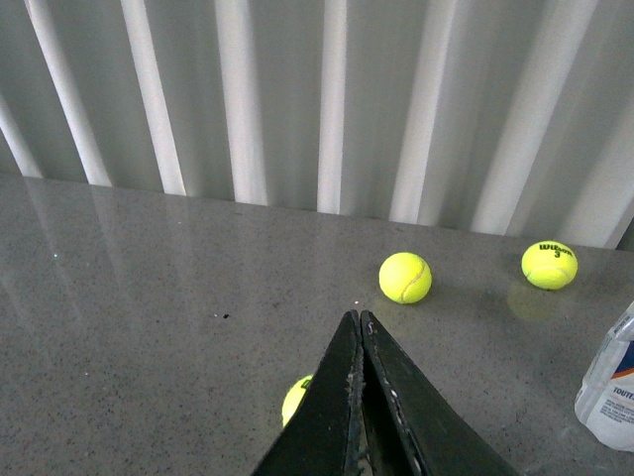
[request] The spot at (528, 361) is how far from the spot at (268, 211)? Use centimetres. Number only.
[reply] 46.5
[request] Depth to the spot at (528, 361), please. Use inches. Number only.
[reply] 17.8
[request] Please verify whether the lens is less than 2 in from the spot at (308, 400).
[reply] No
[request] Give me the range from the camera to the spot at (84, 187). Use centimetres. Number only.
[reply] 76.1
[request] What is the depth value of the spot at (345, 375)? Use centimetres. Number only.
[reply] 7.4
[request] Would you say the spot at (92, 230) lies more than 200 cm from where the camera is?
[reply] No
